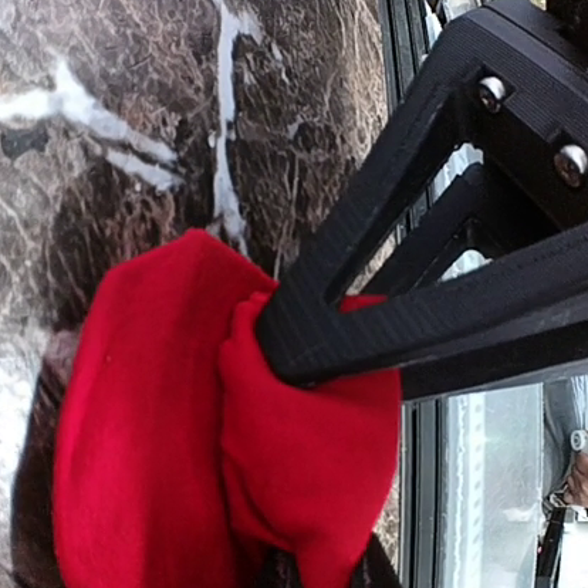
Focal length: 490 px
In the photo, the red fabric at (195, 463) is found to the left of the gripper.
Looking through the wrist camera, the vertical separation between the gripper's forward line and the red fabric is 3 cm up.
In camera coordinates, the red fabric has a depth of 8 cm.
